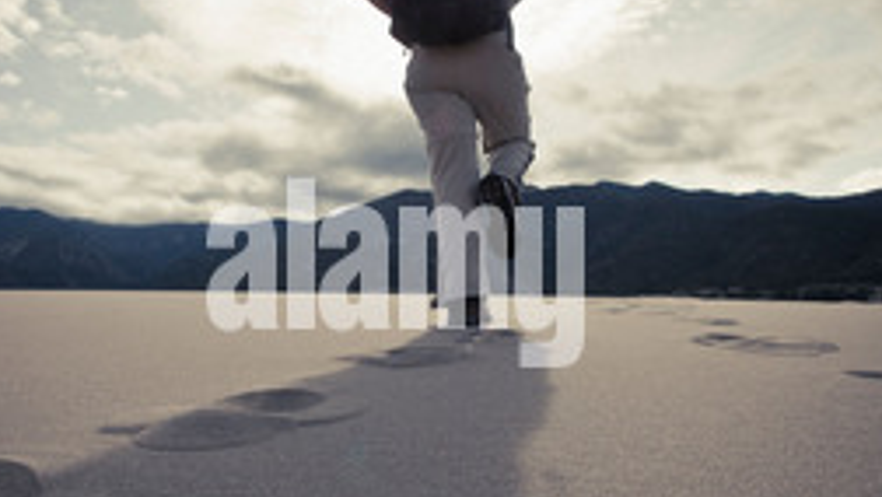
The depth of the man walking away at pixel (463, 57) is 2.70m.
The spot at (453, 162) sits 2.77m from the camera.
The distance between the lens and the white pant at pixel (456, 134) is 2.75m.
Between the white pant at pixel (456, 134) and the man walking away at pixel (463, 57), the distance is 0.26m.
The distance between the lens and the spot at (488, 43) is 2.70m.
